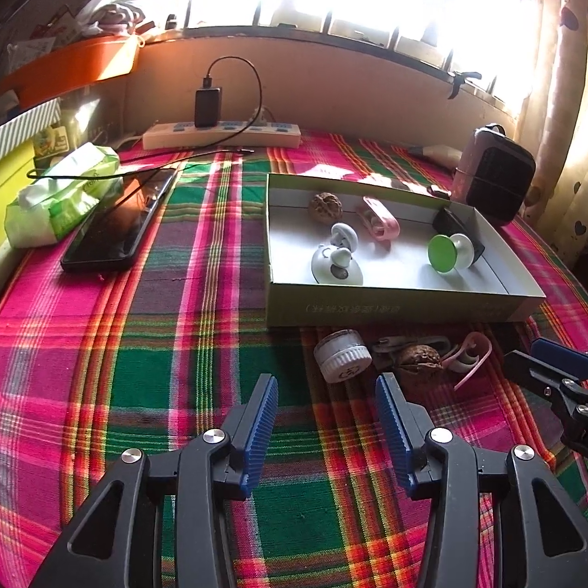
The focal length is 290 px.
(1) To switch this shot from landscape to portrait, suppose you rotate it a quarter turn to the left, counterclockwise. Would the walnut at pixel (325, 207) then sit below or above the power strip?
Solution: above
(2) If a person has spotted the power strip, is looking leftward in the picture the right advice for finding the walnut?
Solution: no
